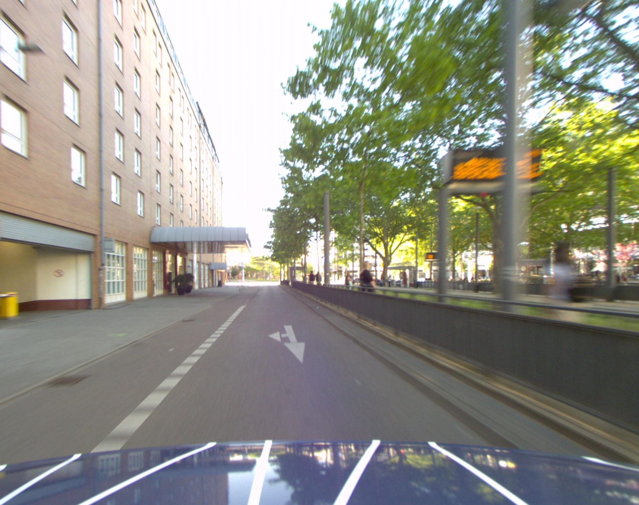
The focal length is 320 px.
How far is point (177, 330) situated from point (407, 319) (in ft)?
25.1

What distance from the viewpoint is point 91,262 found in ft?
51.0

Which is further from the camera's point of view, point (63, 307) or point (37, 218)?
point (63, 307)

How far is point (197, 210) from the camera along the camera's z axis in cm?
4081

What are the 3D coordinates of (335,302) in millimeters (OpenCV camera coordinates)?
(578, 2034, 12861)

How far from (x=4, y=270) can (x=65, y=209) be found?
4.98 meters

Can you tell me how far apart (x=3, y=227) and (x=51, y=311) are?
625 centimetres

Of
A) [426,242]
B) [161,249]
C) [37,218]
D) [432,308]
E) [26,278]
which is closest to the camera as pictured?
[432,308]

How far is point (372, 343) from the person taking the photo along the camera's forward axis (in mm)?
7424

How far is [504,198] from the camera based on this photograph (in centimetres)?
434

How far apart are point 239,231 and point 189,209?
14994mm

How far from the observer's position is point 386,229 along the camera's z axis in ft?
157

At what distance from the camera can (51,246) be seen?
11.7 metres

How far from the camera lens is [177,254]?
98.9ft

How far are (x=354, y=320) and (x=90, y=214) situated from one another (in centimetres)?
1372

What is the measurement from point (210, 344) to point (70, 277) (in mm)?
11736

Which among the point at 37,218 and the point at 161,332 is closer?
the point at 161,332

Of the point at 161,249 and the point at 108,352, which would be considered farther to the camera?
the point at 161,249

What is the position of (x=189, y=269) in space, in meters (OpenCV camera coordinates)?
(-15.58, 2.05, 36.05)

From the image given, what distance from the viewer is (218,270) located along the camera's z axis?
60.1 metres

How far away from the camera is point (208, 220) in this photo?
159 feet

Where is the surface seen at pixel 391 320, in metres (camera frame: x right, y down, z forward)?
(1.49, 1.49, 7.09)

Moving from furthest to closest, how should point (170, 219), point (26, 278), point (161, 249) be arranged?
point (170, 219)
point (161, 249)
point (26, 278)
